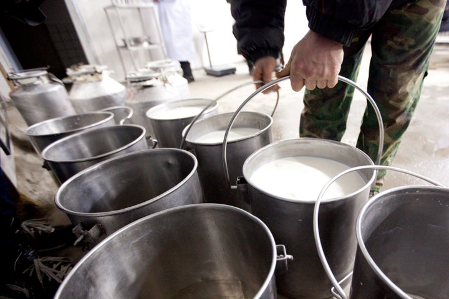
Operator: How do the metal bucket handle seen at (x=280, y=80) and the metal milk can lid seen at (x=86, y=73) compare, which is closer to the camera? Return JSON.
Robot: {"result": "metal bucket handle"}
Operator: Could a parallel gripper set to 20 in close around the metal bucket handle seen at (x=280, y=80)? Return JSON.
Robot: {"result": true}
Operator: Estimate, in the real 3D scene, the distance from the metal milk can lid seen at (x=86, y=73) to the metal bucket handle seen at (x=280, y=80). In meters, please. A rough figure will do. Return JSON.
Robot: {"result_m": 1.09}
